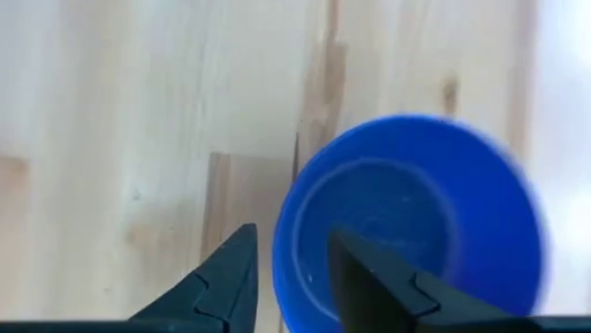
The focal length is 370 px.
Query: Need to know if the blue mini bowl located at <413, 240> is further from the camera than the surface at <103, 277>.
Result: Yes.
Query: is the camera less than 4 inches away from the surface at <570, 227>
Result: No.
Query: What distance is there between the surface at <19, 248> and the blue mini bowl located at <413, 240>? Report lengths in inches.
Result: 8 inches.
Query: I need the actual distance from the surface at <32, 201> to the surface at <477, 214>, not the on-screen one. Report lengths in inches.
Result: 9 inches.
